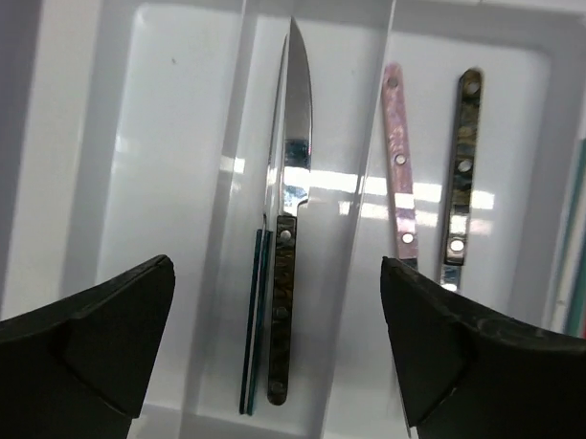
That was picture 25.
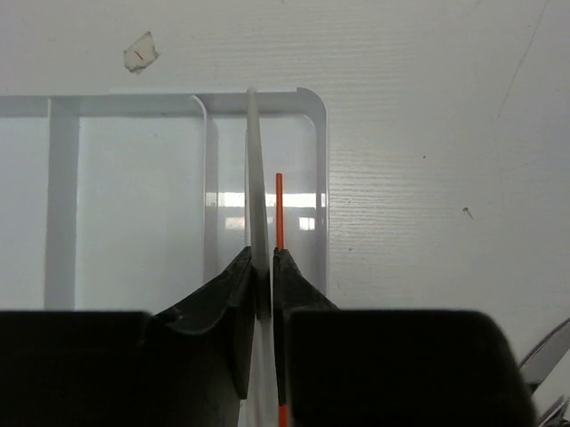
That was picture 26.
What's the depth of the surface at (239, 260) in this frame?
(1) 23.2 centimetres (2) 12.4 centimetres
(2)
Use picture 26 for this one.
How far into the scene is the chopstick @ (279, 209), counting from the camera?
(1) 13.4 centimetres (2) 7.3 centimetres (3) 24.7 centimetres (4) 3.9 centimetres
(3)
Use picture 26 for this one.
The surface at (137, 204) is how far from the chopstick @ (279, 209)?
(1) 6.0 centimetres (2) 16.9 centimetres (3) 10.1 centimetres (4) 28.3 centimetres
(3)
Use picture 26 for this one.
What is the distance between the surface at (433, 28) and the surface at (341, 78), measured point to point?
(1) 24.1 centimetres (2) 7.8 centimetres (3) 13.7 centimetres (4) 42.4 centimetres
(2)
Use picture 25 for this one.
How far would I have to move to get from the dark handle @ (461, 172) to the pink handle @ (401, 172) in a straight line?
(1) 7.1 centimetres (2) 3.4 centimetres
(2)
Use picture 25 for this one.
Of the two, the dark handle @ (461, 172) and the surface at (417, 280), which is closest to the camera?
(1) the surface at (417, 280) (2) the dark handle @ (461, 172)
(1)
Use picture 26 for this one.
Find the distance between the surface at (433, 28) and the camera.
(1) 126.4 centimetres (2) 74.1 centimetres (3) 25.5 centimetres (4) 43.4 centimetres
(3)
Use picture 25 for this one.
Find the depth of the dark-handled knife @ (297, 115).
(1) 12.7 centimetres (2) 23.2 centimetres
(2)
